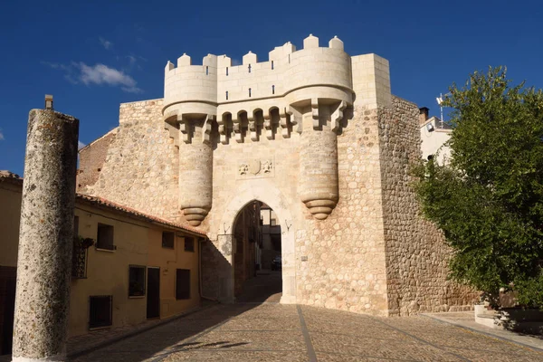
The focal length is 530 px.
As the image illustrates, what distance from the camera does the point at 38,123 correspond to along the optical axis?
7.56 m

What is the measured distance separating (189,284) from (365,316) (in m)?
5.91

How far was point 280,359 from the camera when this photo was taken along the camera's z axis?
8.77m

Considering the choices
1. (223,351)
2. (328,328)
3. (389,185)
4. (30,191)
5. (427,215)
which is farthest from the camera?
(389,185)

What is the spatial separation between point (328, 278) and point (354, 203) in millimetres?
2592

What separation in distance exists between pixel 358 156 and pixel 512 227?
20.5ft

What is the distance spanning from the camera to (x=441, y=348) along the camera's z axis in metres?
10.5

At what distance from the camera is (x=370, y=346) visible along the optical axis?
1047cm

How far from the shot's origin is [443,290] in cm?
1809

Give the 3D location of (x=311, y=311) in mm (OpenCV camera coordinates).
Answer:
(1184, 3844, 15555)

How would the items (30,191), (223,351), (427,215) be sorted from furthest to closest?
(427,215), (223,351), (30,191)

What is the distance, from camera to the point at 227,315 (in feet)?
49.7

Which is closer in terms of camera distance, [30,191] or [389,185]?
[30,191]

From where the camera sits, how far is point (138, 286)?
47.7 ft

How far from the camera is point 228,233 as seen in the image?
61.3ft

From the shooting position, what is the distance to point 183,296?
57.4 feet

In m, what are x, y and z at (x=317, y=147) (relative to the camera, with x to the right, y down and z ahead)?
(1.53, -1.14, 17.73)

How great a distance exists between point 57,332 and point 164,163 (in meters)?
13.0

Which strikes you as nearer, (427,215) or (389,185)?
(427,215)

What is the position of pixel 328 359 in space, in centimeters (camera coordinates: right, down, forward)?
(96, 299, 884)

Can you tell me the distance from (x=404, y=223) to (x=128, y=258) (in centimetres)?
902

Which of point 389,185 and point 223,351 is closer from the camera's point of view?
point 223,351

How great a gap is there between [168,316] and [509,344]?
940 centimetres
